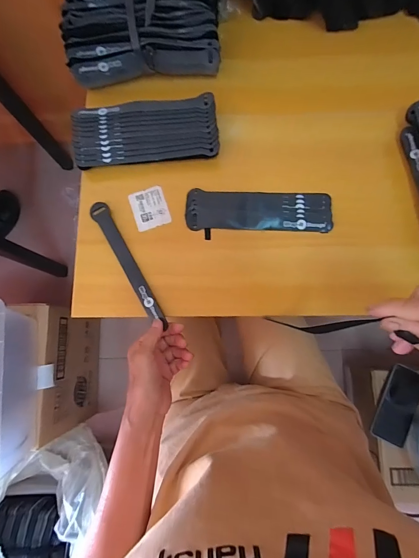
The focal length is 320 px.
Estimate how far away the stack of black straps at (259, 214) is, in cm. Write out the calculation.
Edge pixels: (185, 213), (332, 218)
Real size: about 20.6 cm
Size in pixels = sqrt((332 - 185)^2 + (218 - 213)^2) = 147 px
Distance from the camera = focal length * real size / size in pixels = 320 * 20.6 / 147 = 44.8 cm
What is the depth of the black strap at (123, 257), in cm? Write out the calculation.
Edge pixels: (98, 202), (164, 330)
Real size: about 19.5 cm
Size in pixels = sqrt((164 - 98)^2 + (330 - 202)^2) = 144 px
Distance from the camera = focal length * real size / size in pixels = 320 * 19.5 / 144 = 43.3 cm
